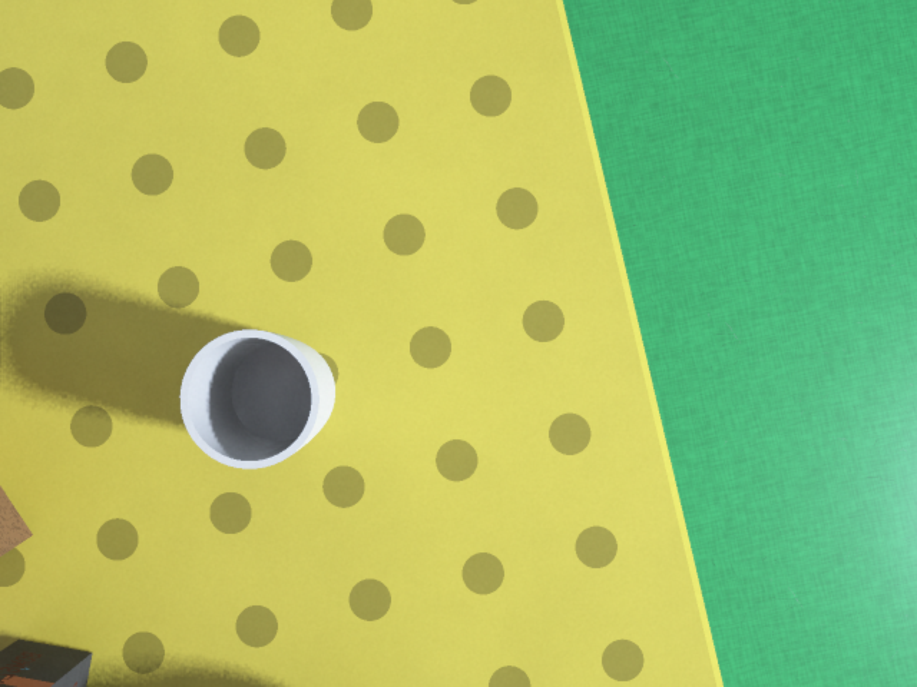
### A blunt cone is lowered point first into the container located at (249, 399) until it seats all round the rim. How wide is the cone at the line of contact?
around 0.03 metres

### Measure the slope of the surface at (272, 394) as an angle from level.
around 0 deg

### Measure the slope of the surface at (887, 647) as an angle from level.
around 0 deg

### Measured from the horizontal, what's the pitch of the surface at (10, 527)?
around 90 deg

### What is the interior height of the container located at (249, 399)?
around 0.04 metres

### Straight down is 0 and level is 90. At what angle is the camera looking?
around 1 deg

